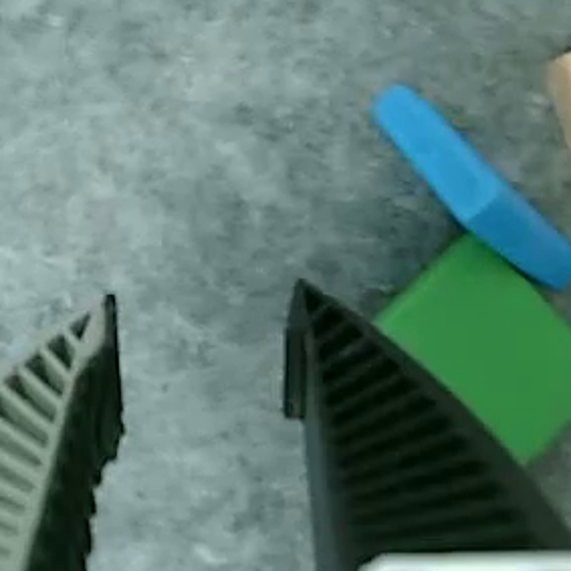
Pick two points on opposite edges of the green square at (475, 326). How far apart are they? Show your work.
Physical size ≈ 3.5 cm
Endpoints: (424, 275), (570, 420)
Size in the image = sqrt((570 - 424)^2 + (420 - 275)^2) = 206 px
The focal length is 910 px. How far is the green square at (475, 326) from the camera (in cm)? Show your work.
Distance from the camera = focal length * physical size / size in the image = 910 * 3.5 / 206 = 15.5 cm
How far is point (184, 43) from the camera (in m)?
0.175
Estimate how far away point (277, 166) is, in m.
0.173
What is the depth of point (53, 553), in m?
0.089
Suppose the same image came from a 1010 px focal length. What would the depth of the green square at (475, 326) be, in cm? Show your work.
Distance from the camera = focal length * physical size / size in the image = 1010 * 3.5 / 206 = 17.2 cm
